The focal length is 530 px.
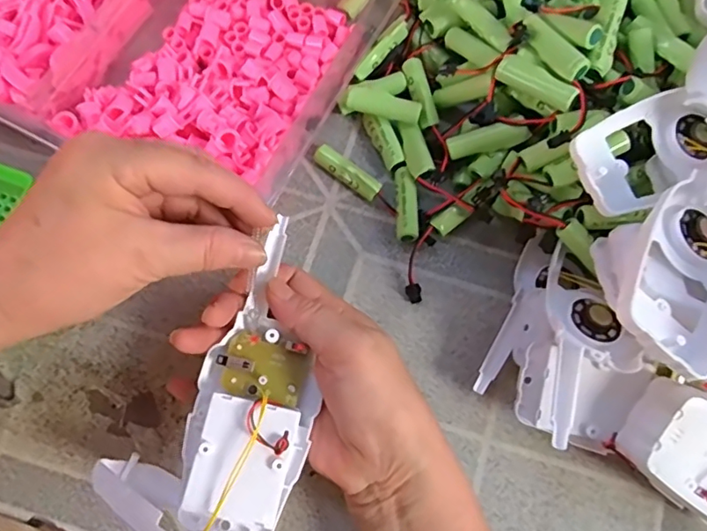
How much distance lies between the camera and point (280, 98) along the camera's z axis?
14.17 inches

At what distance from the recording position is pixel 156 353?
0.34 m

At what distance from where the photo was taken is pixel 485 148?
1.128 ft

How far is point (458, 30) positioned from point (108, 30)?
0.24 meters

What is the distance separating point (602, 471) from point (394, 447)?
14.7cm

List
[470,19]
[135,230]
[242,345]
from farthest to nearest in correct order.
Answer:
[470,19] → [242,345] → [135,230]

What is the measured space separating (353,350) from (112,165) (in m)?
0.14

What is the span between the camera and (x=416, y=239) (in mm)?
349

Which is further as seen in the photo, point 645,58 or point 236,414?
point 645,58

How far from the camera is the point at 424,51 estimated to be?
380 millimetres

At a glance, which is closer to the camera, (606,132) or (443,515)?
(443,515)

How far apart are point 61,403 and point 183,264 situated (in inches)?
6.12

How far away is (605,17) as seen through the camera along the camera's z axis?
33.1cm

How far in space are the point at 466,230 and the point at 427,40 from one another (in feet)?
0.46

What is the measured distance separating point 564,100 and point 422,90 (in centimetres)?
9.6

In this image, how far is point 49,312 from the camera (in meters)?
0.22

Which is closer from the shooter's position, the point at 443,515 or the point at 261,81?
the point at 443,515

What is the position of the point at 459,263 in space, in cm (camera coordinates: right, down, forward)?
(7.1, -0.1, 35.8)

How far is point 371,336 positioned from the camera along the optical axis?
0.27m

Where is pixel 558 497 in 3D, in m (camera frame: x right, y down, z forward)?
(0.122, 0.138, 0.316)

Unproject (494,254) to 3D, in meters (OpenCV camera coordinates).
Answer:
(0.095, -0.007, 0.359)

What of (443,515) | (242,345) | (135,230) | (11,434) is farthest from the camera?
(11,434)

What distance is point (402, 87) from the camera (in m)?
0.38
